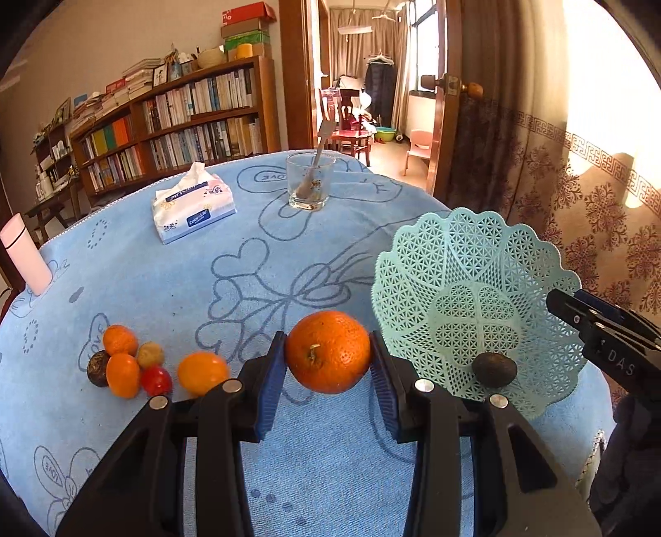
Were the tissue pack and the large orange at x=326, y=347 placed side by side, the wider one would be the tissue pack.
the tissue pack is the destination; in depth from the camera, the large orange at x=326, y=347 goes farther
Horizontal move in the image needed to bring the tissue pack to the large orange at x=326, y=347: right.
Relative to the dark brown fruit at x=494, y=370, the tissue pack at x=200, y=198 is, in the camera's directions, 311mm to the left, 182mm up and 172mm forward.
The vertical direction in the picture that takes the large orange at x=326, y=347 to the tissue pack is up.
